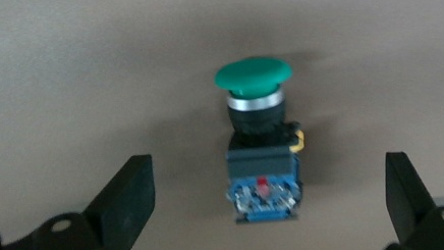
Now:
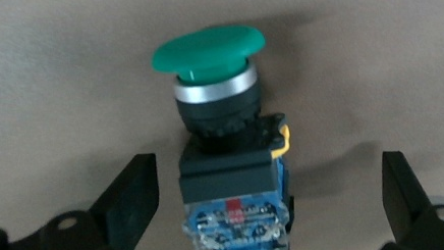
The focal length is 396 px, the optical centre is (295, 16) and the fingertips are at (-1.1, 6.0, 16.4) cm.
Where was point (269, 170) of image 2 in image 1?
[288, 160]
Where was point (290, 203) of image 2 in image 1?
[300, 185]
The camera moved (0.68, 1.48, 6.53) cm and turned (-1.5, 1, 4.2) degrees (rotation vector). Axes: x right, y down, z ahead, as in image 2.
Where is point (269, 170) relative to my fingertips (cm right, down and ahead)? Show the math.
In image 1: (288, 160)
Lens distortion: small
Without the rotation = (288, 160) rotated by (1.5, -1, -4.2) degrees = (291, 149)
Shift in x = 291 - 269 = 22 px
Pixels from centre = 291 - 295 = -4 px
Depth = (focal length · move right - pixels from centre · move ahead) / shift = (396 · 0.68 - (-4) · 6.53) / 22 = (269.28 - (-26.12)) / 22 = 295.4 / 22 = 13.4 cm
Right of the camera = (x - centre x) · depth / focal length = (269 - 295) · 13.4 / 396 = -0.9 cm
Down from the camera = (y - centre y) · depth / focal length = (170 - 16) · 13.4 / 396 = 5.2 cm
Offset = (right, down, depth) - fingertips = (-0.9, 5.2, 13.4) - (-1.1, 6.0, 16.4) = (0.2, -0.8, -3.0) cm
Would the fingertips close on that exact spot? maybe
